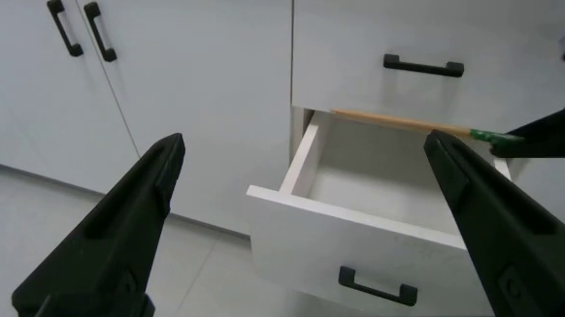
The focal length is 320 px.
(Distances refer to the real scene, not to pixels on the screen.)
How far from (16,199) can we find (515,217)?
1294mm

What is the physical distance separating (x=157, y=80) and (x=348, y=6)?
0.363 metres

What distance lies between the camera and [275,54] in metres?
0.489

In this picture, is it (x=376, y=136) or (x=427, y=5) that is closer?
(x=427, y=5)

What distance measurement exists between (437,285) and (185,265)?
0.649 metres

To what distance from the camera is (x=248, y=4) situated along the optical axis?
45.3 centimetres

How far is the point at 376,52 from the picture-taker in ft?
1.454

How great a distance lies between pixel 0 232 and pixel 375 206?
1055 millimetres

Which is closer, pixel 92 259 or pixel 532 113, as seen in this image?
pixel 92 259

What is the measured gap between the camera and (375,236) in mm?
375

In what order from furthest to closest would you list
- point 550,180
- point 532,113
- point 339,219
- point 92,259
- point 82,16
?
point 82,16, point 550,180, point 532,113, point 339,219, point 92,259

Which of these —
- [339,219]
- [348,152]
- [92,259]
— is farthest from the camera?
[348,152]

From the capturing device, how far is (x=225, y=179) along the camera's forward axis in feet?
2.304

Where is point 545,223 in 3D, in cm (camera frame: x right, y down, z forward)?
(6.8, 1.7, 8.2)

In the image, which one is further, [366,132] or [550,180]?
[366,132]

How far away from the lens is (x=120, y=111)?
0.672m

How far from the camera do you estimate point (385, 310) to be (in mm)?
467

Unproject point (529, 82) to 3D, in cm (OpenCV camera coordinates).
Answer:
(31.9, -9.8, 41.1)

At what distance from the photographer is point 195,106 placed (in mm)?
600

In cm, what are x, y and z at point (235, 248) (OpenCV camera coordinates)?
(-13.0, 24.8, 87.2)

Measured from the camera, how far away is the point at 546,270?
0.070 m

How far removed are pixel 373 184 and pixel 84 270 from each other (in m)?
0.605

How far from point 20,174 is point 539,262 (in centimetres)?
136.7
